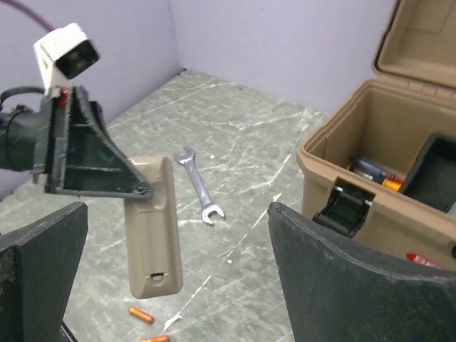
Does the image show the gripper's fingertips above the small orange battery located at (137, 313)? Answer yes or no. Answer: Yes
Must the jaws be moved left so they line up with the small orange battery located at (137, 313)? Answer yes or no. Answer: Yes
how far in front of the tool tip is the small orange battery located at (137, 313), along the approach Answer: 6.0 centimeters
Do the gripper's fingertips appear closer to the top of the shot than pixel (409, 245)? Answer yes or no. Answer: Yes
